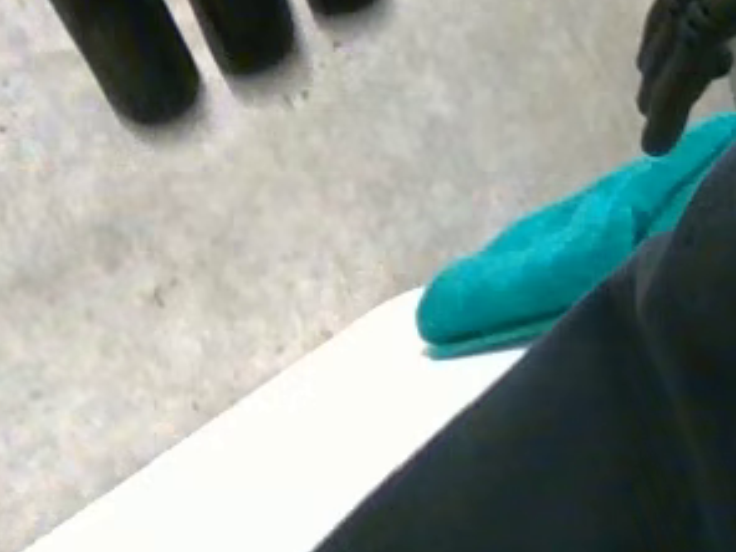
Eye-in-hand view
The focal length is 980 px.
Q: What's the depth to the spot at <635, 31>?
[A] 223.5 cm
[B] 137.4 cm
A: B
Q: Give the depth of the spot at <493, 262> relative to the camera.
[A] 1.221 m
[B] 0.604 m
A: B
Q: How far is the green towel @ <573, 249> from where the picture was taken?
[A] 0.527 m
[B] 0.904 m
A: A
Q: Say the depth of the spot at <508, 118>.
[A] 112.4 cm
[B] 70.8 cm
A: A
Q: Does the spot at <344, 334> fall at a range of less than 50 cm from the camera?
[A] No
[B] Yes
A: A
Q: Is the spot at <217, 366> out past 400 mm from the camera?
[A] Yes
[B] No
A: A
